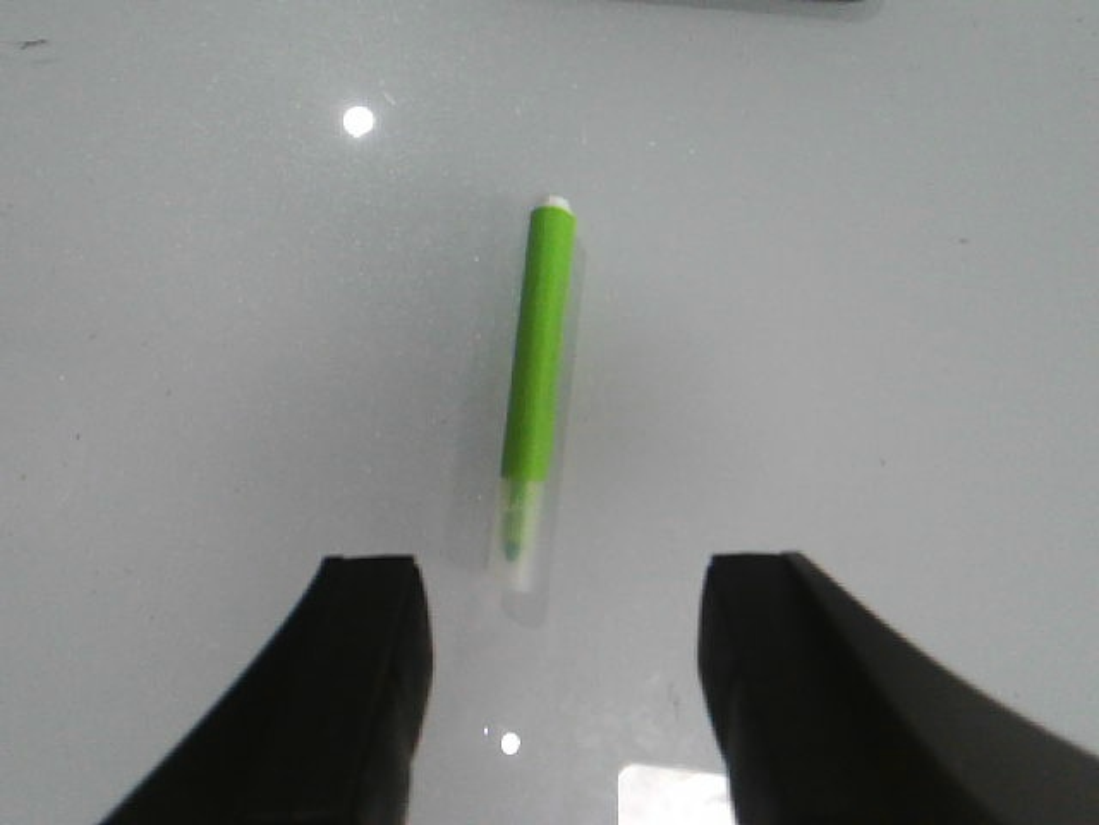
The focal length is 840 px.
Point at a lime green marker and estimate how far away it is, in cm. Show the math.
Position in the image: (533, 403)
Endpoints: (511, 390), (555, 395)
Span in pixels = √((555 − 511)² + (395 − 390)²) = 44 px
Real span ≈ 1.5 cm
Depth = focal length × real span / span in pixels = 840 × 1.5 / 44 = 28.6 cm
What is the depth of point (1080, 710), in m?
0.271
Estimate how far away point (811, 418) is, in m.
0.290
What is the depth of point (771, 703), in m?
0.083
